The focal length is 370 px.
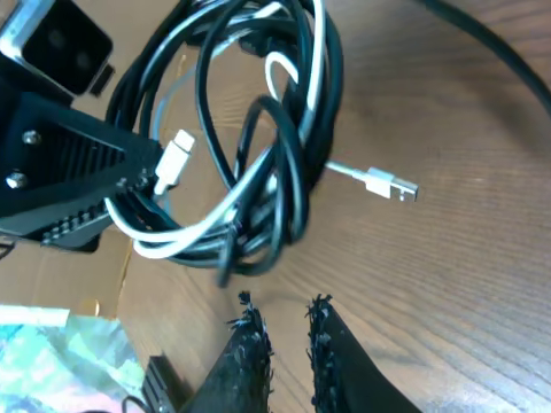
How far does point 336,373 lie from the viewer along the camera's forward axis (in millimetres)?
65

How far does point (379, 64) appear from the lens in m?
0.34

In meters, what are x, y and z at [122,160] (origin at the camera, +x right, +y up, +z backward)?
(-0.066, 0.020, -0.160)

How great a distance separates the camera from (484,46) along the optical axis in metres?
0.26

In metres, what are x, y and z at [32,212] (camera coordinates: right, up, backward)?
(-0.102, -0.003, -0.155)

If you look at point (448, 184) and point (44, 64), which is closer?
point (44, 64)

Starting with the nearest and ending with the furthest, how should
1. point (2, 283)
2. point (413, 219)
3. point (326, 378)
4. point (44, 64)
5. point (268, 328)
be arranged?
point (326, 378) → point (44, 64) → point (413, 219) → point (268, 328) → point (2, 283)

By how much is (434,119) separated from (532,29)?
8.0 cm

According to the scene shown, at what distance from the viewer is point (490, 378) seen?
21.2 cm

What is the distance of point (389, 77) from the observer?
1.080 feet

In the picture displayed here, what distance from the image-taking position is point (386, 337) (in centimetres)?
27.4

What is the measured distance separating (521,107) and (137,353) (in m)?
0.73

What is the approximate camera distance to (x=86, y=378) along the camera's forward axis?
0.91 metres

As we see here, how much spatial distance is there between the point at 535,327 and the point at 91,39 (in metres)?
0.29

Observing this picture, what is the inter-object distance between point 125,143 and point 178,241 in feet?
0.17

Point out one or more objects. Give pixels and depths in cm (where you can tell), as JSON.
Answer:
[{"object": "white plug", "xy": [176, 155], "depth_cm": 15.5}, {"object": "silver plug", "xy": [394, 185]}]

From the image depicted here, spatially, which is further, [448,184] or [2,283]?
[2,283]

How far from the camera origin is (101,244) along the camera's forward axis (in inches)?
34.80
